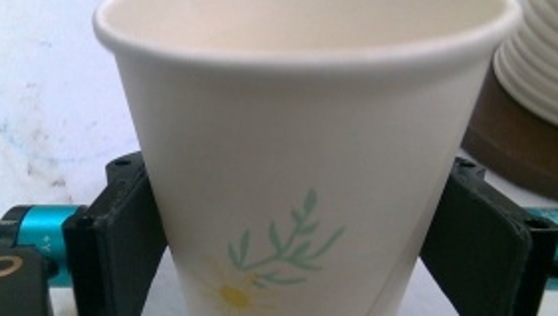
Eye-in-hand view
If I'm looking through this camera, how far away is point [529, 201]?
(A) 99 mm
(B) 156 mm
B
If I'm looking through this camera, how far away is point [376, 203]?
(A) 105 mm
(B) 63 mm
B
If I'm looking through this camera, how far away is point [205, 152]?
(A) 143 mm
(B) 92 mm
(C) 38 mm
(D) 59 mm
D
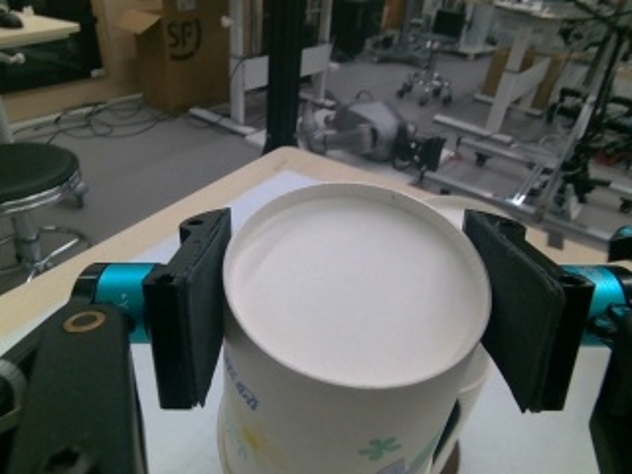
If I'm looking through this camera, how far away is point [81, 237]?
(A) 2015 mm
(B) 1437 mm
B
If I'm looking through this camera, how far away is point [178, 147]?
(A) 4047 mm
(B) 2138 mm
B
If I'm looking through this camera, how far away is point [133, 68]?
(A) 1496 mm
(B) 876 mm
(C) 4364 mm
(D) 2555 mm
D
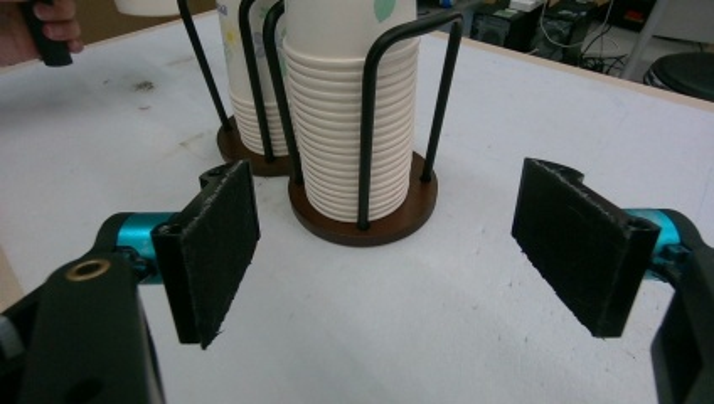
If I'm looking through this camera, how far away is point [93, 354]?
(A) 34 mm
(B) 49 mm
B
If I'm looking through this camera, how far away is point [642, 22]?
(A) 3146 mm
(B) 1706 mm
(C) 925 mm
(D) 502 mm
B
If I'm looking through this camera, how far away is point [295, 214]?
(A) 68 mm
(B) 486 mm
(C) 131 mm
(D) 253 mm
D
